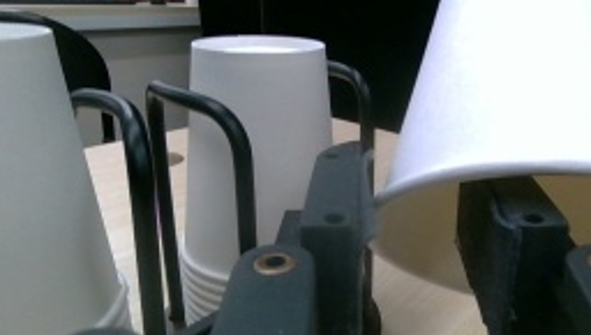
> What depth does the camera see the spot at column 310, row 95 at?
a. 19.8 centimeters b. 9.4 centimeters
a
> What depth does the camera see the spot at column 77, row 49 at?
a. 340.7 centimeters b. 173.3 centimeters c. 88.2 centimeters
c
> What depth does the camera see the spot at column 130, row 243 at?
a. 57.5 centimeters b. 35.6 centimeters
b
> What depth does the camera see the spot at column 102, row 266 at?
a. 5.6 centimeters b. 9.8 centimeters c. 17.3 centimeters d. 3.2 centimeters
c
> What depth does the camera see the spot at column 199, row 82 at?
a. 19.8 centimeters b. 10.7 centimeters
a
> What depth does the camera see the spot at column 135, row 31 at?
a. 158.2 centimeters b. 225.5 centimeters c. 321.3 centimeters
a
